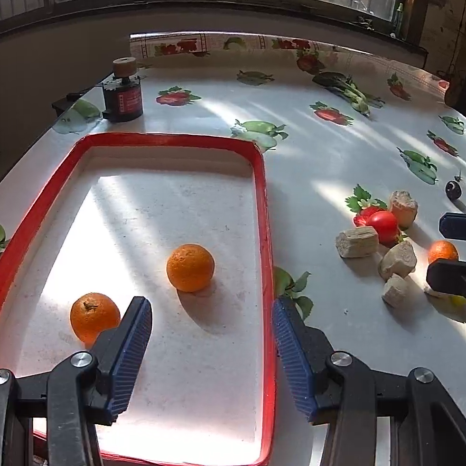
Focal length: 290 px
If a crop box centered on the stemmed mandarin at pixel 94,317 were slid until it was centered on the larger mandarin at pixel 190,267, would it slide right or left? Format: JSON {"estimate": "right"}
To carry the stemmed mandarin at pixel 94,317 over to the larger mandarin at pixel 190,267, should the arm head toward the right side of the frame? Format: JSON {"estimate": "yes"}
